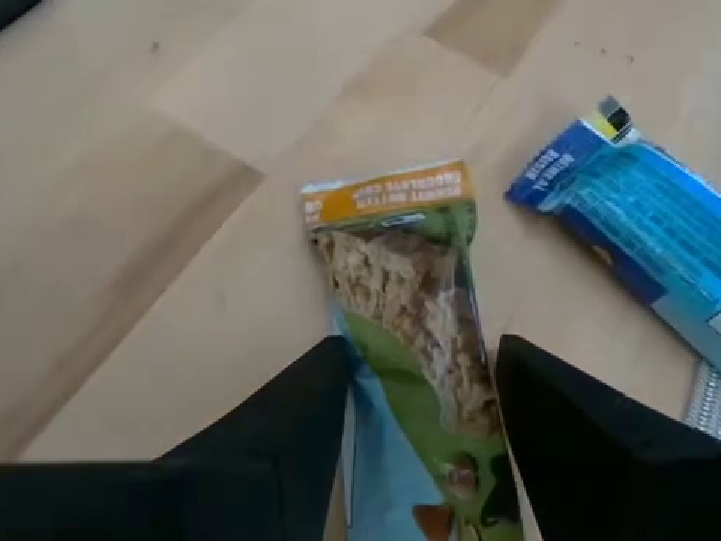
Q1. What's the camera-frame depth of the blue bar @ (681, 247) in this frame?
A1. The camera is 11.3 cm from the blue bar @ (681, 247).

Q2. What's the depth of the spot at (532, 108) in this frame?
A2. The camera is 14.4 cm from the spot at (532, 108).

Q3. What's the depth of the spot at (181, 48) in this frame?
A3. The camera is 14.6 cm from the spot at (181, 48).

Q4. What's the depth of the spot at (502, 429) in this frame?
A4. The camera is 9.6 cm from the spot at (502, 429).

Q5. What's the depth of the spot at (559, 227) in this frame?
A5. The camera is 12.9 cm from the spot at (559, 227).

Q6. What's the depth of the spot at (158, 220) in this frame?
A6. The camera is 12.4 cm from the spot at (158, 220).

